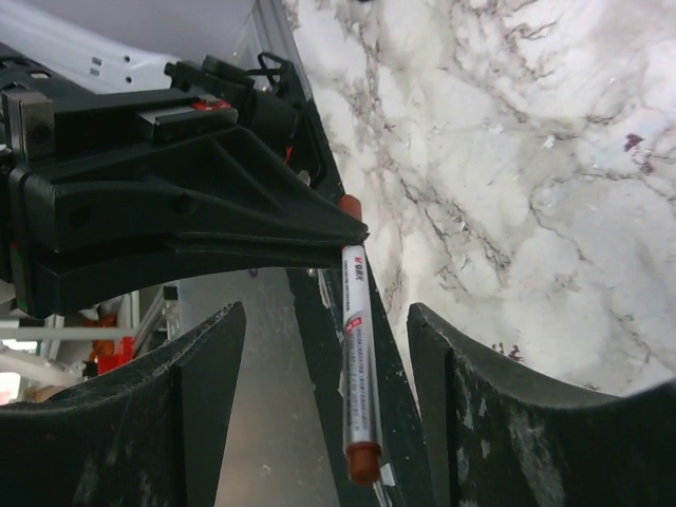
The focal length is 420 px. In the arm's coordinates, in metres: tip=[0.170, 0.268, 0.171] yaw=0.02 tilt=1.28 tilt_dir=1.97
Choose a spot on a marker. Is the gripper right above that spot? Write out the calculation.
Marker: pixel (360, 409)
Going straight down, the gripper lands at: (347, 312)
Error right in the picture ≈ 0.025 m
Error up in the picture ≈ -0.032 m
Picture right, in the arm's axes = (cos(yaw), sin(yaw)) = (cos(0.02), sin(0.02)) = (1.000, 0.020)
Picture up, in the arm's axes = (-sin(yaw), cos(yaw)) = (-0.020, 1.000)
Move = error right × picture right + error up × picture up = 0.025 × (1.000, 0.020) + (-0.032) × (-0.020, 1.000) = (0.026, -0.032) m
Target = tip + move = (0.170, 0.268) + (0.026, -0.032) = (0.196, 0.236) m
Length of the move = √(0.026² + (-0.032)²) = 0.041 m
Lined up (within 0.02 m)? 0.041 ≥ 0.02, so no
